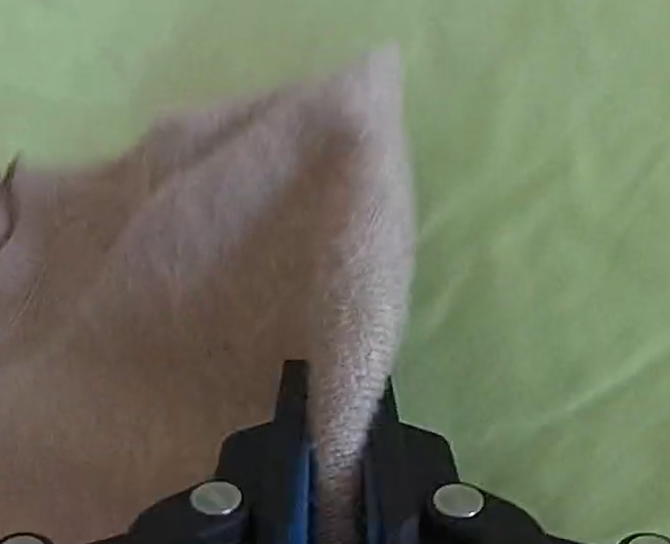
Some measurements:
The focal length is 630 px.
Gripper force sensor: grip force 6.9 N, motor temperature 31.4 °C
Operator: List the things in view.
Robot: brownish cloth, green fabric, black gripper jaws
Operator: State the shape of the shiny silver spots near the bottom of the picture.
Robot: round
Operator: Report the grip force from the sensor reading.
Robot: 6.9 N
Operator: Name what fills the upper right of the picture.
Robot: green fabric
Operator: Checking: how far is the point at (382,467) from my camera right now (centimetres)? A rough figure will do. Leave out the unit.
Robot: 9
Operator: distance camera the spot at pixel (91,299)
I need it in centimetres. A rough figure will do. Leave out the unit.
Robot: 19
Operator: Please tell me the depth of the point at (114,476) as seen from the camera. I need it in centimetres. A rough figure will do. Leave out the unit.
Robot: 16
